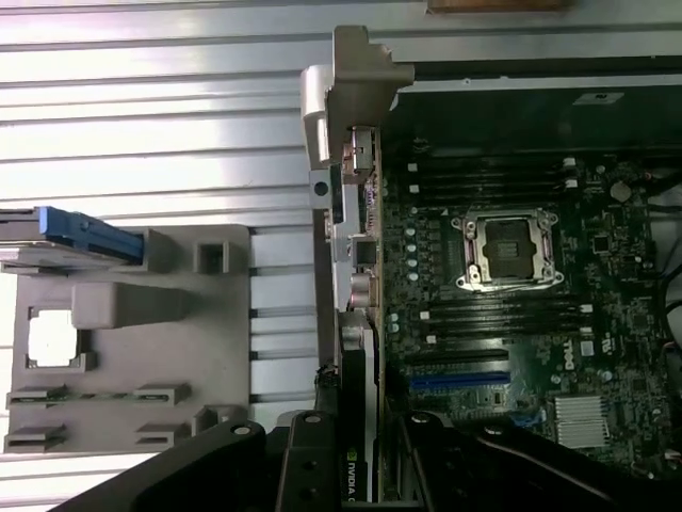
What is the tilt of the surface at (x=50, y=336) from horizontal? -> 1 deg.
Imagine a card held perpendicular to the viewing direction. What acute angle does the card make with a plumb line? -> 82 deg.
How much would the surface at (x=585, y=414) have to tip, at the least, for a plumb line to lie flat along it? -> 87 deg.
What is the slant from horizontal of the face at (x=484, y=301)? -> 5 deg.
